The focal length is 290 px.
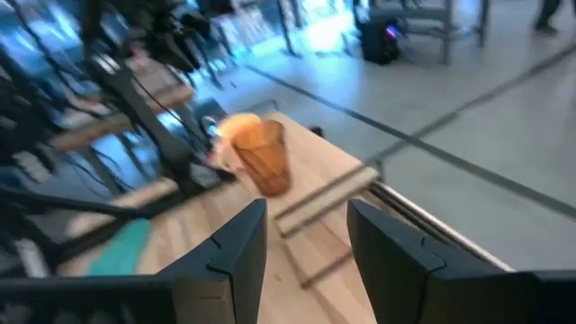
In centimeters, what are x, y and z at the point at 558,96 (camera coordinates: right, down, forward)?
(212.6, -50.3, 227.3)

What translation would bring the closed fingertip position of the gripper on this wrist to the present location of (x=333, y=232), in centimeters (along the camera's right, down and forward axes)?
(8.6, 13.0, 49.9)

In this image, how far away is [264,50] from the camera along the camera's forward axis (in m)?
4.993

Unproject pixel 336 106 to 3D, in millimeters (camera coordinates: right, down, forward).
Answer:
(509, -561, 3028)

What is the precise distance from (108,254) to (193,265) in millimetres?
772

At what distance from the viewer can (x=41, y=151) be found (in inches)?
60.85

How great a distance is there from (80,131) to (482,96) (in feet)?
9.810

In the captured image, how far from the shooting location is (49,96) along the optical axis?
1.786 m

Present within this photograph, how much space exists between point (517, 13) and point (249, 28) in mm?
3691

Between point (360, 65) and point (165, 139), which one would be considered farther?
point (360, 65)

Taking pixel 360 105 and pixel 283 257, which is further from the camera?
pixel 360 105

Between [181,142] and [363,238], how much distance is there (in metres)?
0.741

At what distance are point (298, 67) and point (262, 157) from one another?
4.103m

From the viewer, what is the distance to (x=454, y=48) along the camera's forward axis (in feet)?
11.579

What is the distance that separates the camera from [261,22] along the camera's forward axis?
443.9 cm

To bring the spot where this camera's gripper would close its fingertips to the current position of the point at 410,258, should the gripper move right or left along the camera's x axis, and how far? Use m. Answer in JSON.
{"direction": "right", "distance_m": 0.018}

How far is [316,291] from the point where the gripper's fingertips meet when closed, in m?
0.457

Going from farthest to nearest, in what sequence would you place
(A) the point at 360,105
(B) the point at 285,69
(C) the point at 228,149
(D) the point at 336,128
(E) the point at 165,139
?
(B) the point at 285,69 > (A) the point at 360,105 > (D) the point at 336,128 > (E) the point at 165,139 > (C) the point at 228,149

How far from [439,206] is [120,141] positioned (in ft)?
6.567

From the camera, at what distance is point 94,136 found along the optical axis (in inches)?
60.64

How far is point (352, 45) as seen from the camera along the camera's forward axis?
4379mm

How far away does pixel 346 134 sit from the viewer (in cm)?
254.1

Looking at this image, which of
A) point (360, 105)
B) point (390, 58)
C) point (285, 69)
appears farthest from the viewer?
point (285, 69)

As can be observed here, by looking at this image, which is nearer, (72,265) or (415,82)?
(72,265)

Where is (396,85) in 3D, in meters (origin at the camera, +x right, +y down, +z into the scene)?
(1.169, -0.810, 3.117)

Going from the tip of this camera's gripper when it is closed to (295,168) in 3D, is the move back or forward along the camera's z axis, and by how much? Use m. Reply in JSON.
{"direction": "forward", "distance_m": 0.457}

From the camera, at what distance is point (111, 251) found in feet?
2.269
